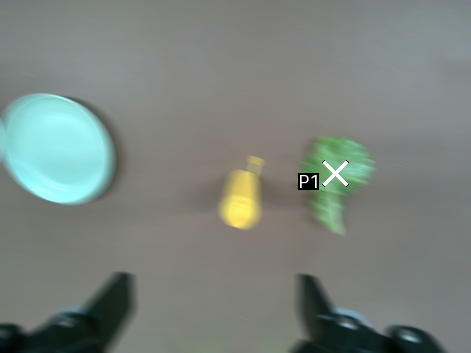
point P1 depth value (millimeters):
499
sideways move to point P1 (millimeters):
186 right
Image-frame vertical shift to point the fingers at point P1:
up
